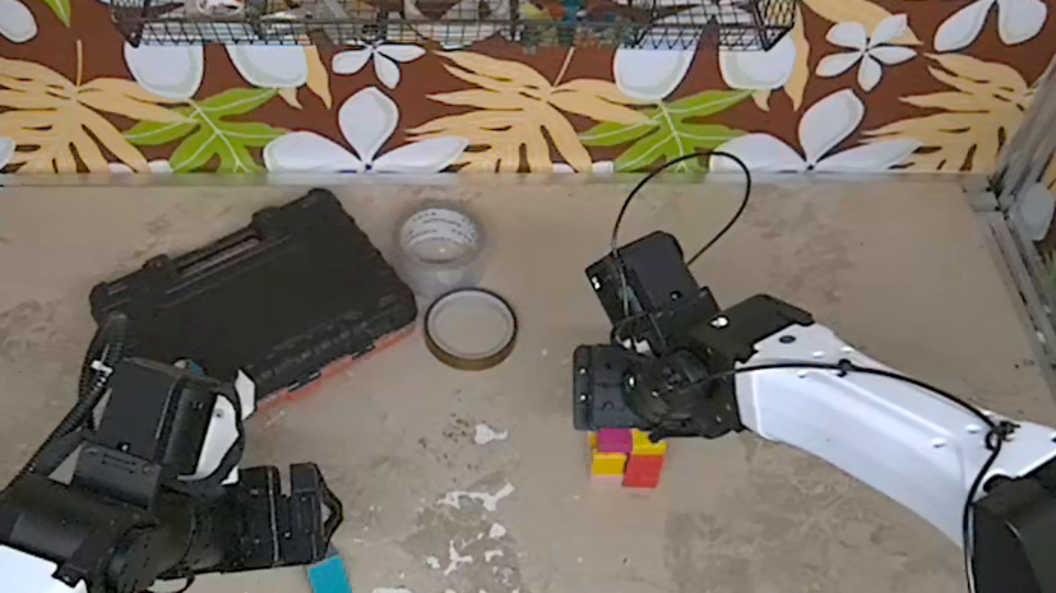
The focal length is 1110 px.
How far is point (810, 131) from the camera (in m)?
1.22
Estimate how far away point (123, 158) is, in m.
1.25
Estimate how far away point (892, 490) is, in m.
0.58
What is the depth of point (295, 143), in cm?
122.6
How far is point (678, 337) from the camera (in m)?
0.70
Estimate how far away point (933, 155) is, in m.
1.25
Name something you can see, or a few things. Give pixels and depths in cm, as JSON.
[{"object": "metal jar lid ring", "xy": [462, 319], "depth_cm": 110.5}]
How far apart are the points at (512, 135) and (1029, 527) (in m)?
0.80
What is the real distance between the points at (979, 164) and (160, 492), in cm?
103.4
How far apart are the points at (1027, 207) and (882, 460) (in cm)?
83.1
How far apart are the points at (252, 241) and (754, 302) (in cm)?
56.8
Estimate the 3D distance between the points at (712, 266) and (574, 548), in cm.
27.8
